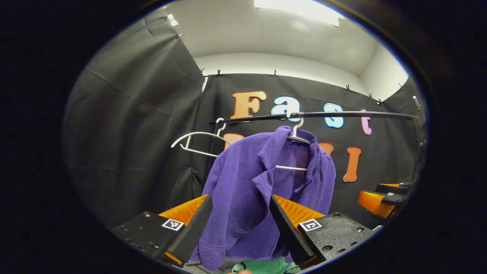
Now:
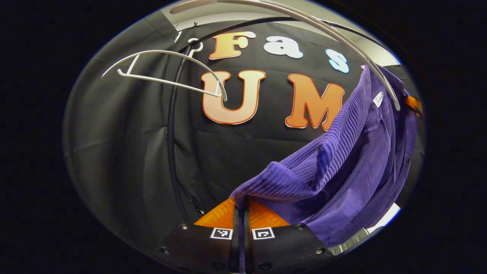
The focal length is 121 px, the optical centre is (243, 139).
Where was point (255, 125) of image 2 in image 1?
hidden
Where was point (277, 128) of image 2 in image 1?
hidden
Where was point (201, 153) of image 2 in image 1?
hidden
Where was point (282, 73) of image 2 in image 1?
hidden
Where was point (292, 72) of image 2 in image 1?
hidden
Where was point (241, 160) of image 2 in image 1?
hidden
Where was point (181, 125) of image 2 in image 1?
[204, 167]
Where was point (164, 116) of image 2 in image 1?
[192, 160]
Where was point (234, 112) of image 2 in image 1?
hidden
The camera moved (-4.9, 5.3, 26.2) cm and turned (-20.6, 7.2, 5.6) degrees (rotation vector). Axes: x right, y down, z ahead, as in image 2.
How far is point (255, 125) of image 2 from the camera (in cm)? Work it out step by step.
In image 1: hidden, so can't triangulate
Estimated depth ≈ 57.2 cm
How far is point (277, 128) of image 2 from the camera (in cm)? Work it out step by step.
In image 1: hidden, so can't triangulate
Estimated depth ≈ 55.7 cm
